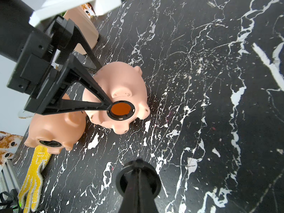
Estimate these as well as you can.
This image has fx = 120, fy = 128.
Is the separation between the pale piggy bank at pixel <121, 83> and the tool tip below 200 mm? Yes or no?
yes
